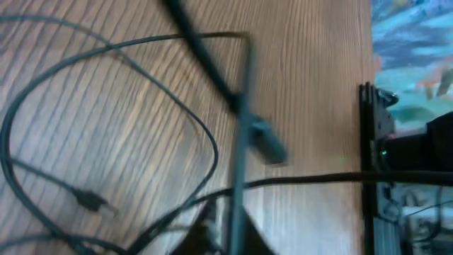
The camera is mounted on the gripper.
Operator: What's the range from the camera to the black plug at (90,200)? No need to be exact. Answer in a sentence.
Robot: The camera is separated from the black plug at (90,200) by 18 centimetres.
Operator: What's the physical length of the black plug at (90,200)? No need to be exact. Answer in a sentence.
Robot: Measured along its longest side, the black plug at (90,200) is about 4 centimetres.
